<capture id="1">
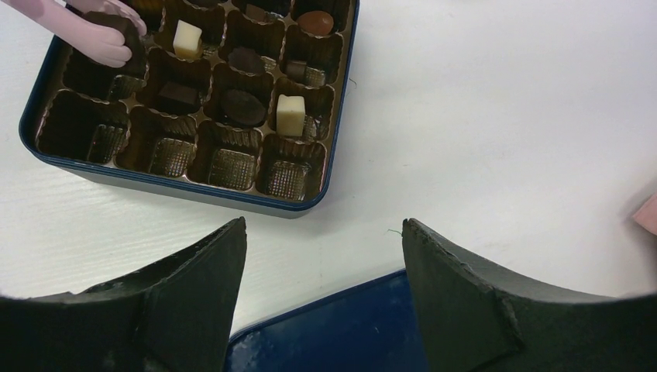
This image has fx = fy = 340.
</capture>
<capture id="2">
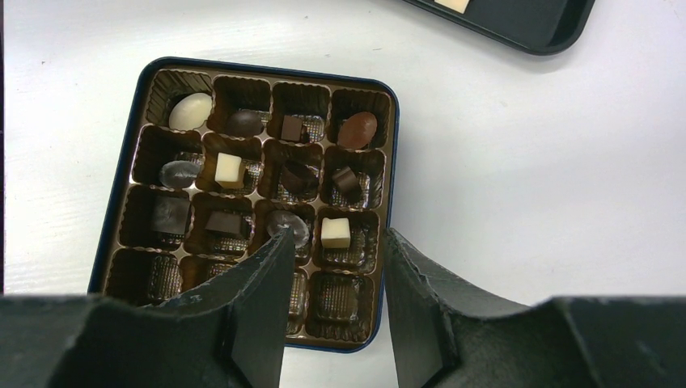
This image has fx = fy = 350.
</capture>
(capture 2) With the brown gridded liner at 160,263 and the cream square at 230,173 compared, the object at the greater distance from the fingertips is the brown gridded liner.
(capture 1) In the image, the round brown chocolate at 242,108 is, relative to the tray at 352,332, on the left.
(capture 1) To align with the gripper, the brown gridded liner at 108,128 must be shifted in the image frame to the right.
